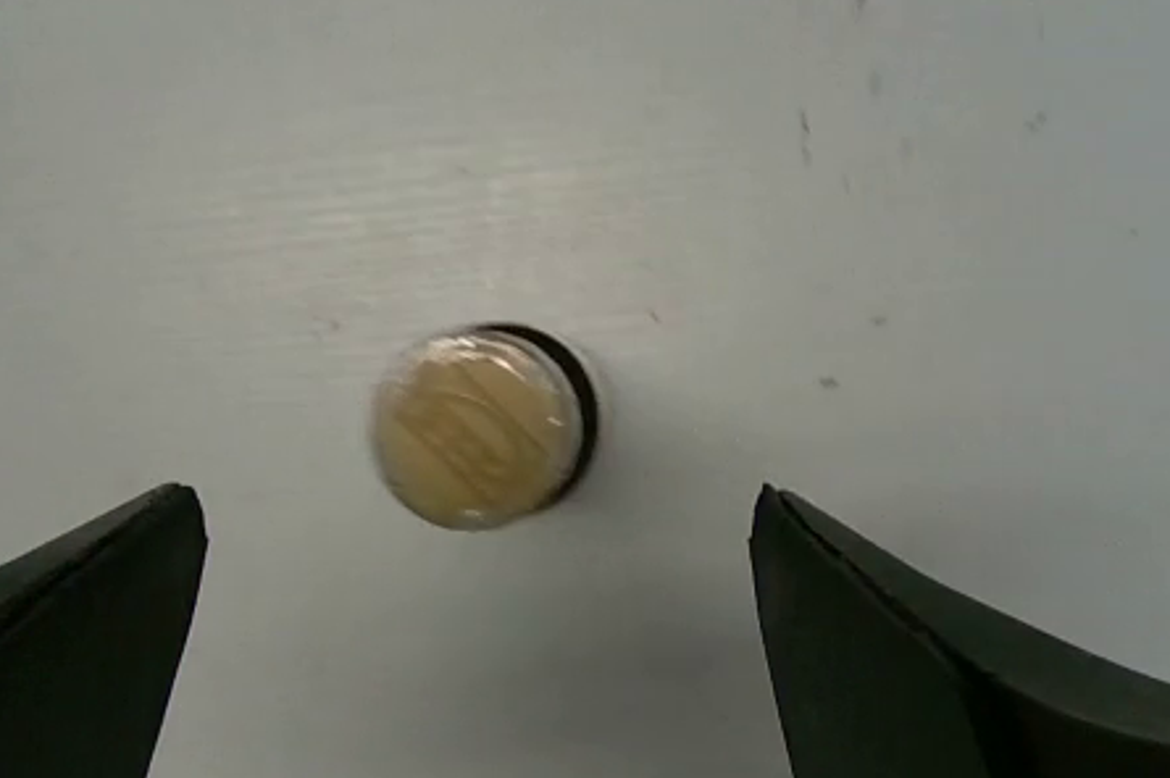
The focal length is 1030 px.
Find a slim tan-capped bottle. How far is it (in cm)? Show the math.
Position in the image: (479, 427)
Opposite edges: (460, 329), (508, 523)
Size in the image = √((508 − 460)² + (523 − 329)²) = 200 px
True size ≈ 2.7 cm
Depth = focal length × true size / size in the image = 1030 × 2.7 / 200 = 13.9 cm
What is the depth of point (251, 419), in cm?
29.7
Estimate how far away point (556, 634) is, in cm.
29.2
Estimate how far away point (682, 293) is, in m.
0.29
